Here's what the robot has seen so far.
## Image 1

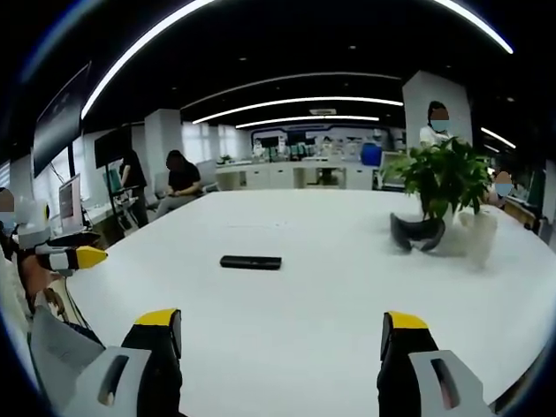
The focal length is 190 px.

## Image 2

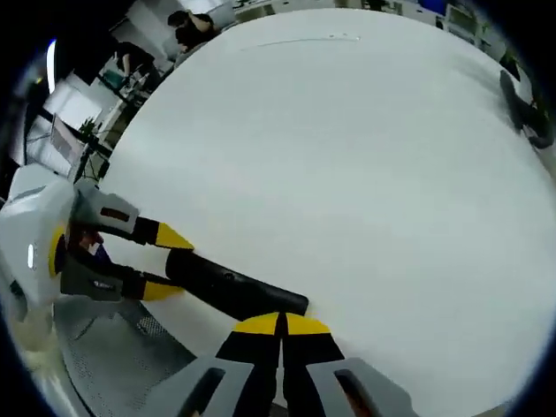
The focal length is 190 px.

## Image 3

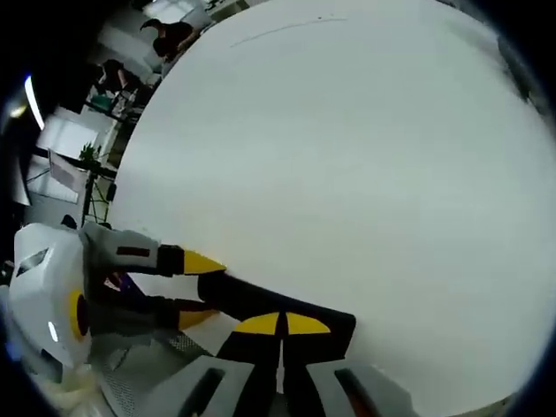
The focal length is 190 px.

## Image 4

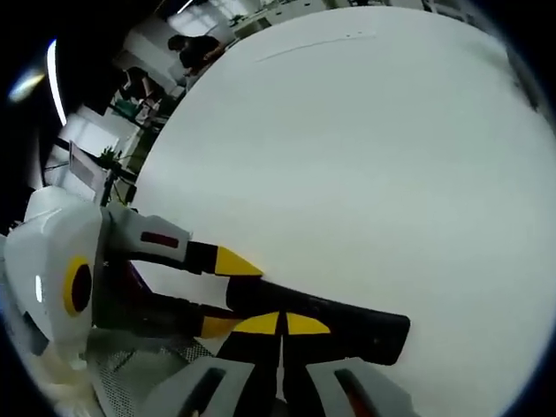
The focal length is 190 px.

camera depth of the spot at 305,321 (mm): 88
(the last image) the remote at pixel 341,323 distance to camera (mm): 106
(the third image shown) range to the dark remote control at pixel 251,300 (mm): 143
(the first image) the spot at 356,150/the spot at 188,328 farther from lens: spot at 356,150
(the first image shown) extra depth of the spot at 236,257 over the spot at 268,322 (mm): 178
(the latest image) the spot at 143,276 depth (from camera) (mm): 287
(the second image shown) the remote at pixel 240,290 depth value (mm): 134
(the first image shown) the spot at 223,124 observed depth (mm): 4691
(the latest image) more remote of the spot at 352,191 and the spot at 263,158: spot at 263,158
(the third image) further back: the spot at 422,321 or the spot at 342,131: spot at 342,131
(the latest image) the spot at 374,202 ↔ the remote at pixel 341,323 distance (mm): 95
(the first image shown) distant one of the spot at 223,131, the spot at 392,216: spot at 223,131
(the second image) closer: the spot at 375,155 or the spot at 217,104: spot at 375,155
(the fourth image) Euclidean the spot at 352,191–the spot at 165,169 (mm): 416
